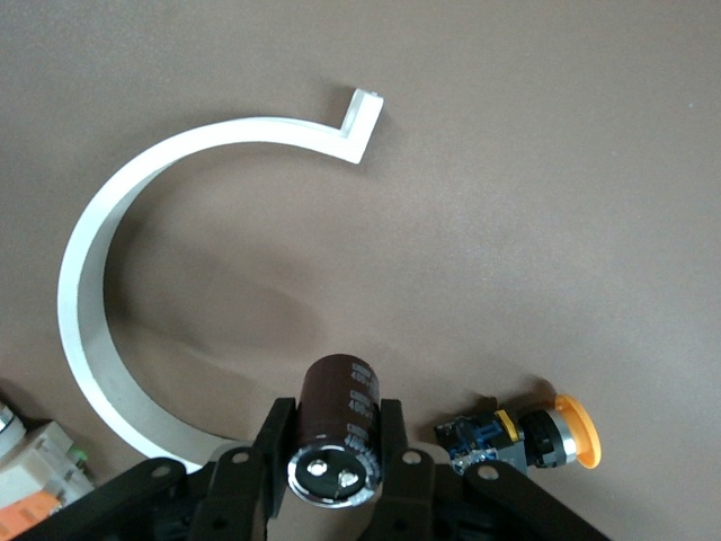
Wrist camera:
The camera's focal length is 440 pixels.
If you widened the canvas to add room next to the capacitor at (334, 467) on the side away from the white curved clip, which edge would you extend, right or left?
(1) left
(2) right
2
To move the white curved clip toward the middle of the image, do I slide it left or right?
(1) right
(2) left
1
